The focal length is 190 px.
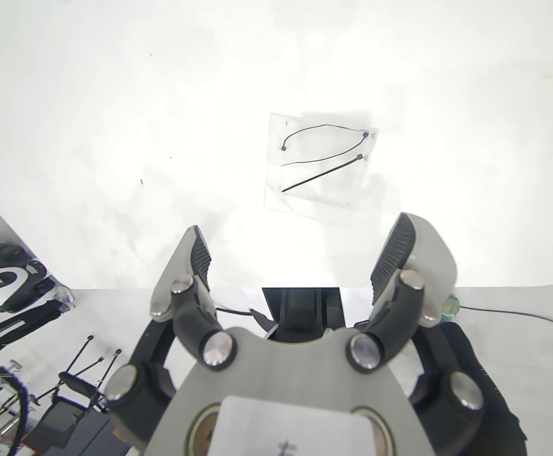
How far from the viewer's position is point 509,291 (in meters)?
0.873

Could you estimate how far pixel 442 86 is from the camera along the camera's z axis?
0.161m

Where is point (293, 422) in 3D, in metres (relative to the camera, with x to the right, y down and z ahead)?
(0.000, 0.048, 0.044)

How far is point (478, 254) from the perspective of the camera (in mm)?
209

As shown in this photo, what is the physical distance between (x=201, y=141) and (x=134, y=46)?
0.115 metres

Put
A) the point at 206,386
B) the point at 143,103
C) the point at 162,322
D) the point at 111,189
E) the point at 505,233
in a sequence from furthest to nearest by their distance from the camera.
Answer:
the point at 111,189, the point at 143,103, the point at 505,233, the point at 162,322, the point at 206,386

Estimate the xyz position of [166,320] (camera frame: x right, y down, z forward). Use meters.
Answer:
(-0.051, 0.043, 0.077)

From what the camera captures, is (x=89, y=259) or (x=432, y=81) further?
(x=89, y=259)

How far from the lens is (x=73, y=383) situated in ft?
6.985

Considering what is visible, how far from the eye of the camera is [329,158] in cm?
20.8

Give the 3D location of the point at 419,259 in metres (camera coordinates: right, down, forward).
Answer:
(0.053, 0.020, 0.081)

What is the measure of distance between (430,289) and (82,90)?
0.420 m

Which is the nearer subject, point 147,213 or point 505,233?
point 505,233

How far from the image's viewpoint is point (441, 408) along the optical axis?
0.188 feet

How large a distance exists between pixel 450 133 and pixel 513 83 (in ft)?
0.159

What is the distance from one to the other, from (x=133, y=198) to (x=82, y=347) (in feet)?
12.815

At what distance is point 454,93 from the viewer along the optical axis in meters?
0.161

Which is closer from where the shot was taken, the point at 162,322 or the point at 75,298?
the point at 162,322

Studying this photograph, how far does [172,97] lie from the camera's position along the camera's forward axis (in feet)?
0.738

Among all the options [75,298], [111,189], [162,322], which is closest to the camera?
[162,322]

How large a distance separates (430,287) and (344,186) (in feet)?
0.497

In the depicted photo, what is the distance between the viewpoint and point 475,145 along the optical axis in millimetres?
171

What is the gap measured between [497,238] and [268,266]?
271mm
